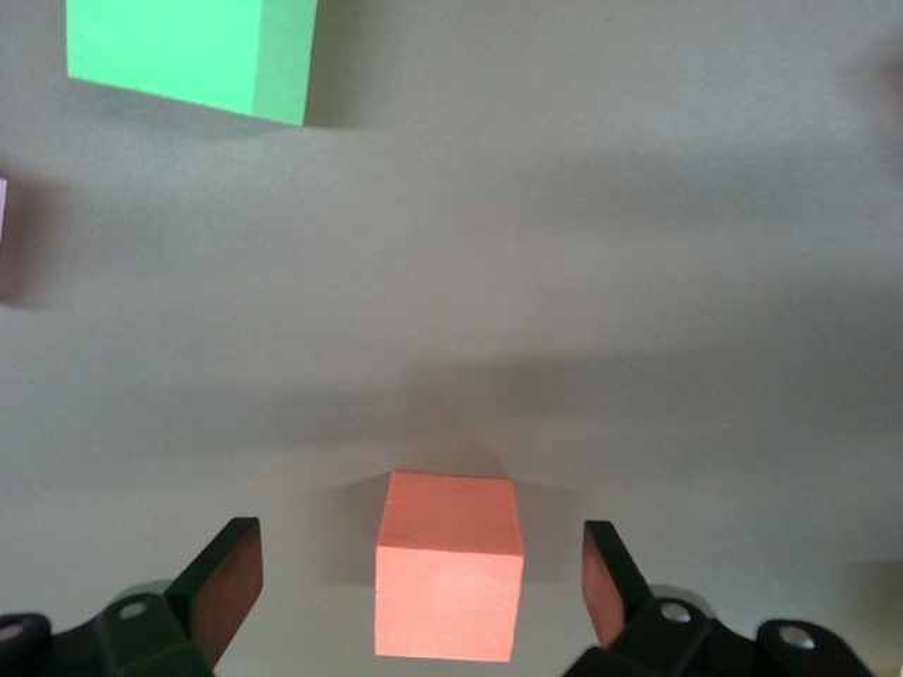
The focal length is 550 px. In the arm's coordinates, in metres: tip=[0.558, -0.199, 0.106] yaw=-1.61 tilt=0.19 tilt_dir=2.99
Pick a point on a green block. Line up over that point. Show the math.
Green block: pixel (230, 55)
Where the gripper would land: (439, 406)
Error right in the image ~ -0.059 m
Error up in the image ~ 0.148 m
Image right, in the arm's axes = (cos(yaw), sin(yaw)) = (cos(-1.61), sin(-1.61)) = (-0.039, -0.999)
Image up, in the arm's axes = (-sin(yaw), cos(yaw)) = (0.999, -0.039)
Move = error right * image right + error up * image up = -0.059 * (-0.039, -0.999) + 0.148 * (0.999, -0.039) = (0.150, 0.053) m
Target = tip + move = (0.558, -0.199) + (0.150, 0.053) = (0.708, -0.146) m
Distance to move = sqrt(0.150**2 + 0.053**2) = 0.159 m
Lined up already (within 0.02 m)? 0.159 >= 0.02, so no
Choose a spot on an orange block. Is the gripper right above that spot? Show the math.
Orange block: pixel (449, 549)
Where the gripper would land: (439, 406)
Error right in the image ~ 0.006 m
Error up in the image ~ -0.042 m
Image right, in the arm's axes = (cos(yaw), sin(yaw)) = (cos(-1.61), sin(-1.61)) = (-0.039, -0.999)
Image up, in the arm's axes = (-sin(yaw), cos(yaw)) = (0.999, -0.039)
Move = error right * image right + error up * image up = 0.006 * (-0.039, -0.999) + (-0.042) * (0.999, -0.039) = (-0.042, -0.004) m
Target = tip + move = (0.558, -0.199) + (-0.042, -0.004) = (0.516, -0.203) m
Distance to move = sqrt((-0.042)**2 + (-0.004)**2) = 0.042 m
Lined up (within 0.02 m)? 0.042 >= 0.02, so no
